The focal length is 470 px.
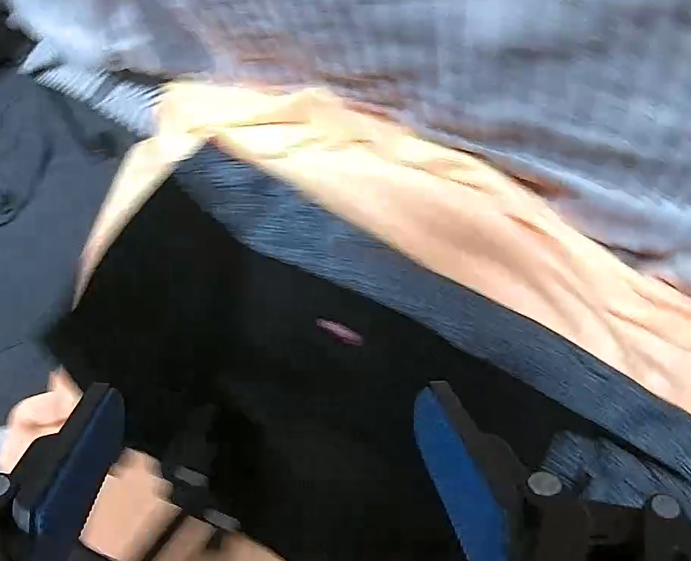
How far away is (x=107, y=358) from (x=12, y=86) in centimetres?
37.2

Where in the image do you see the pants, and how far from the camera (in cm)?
(279, 358), 27.9 cm

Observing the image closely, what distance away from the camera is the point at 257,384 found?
278 mm

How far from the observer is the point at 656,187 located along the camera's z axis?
163 millimetres

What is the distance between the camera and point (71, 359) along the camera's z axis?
9.95 inches

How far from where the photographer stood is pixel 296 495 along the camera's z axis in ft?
0.859

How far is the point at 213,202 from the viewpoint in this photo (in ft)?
0.990

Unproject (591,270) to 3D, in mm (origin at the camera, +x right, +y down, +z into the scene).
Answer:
(134, -4, 230)

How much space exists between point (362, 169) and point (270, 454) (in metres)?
0.181

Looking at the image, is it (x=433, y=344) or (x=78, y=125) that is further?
(x=78, y=125)

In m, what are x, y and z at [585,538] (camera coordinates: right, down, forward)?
(0.044, 0.045, 0.066)

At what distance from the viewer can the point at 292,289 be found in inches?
11.22

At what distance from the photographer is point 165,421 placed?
256mm

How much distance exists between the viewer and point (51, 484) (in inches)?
2.75

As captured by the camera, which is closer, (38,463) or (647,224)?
(38,463)

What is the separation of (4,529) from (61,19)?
0.384 m

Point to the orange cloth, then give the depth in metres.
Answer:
[508,221], 0.248 metres

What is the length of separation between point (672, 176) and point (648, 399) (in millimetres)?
135

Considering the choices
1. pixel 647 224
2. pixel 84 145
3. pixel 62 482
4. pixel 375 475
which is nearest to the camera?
pixel 62 482
